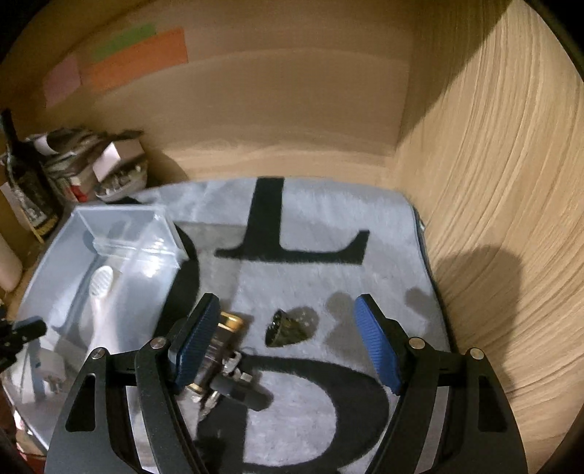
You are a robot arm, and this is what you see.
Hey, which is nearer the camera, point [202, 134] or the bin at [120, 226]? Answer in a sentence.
Measured from the camera, the closer of point [202, 134] and the bin at [120, 226] is the bin at [120, 226].
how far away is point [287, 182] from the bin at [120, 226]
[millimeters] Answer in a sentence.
The direct distance between the bin at [120, 226] and point [287, 182] works out to 233mm.
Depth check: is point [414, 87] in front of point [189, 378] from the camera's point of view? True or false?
False
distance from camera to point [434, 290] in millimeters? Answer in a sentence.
Point [434, 290] lies at roughly 202mm from the camera.
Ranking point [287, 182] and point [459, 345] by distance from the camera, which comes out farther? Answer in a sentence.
Of point [287, 182] and point [459, 345], the more remote from the camera is point [287, 182].
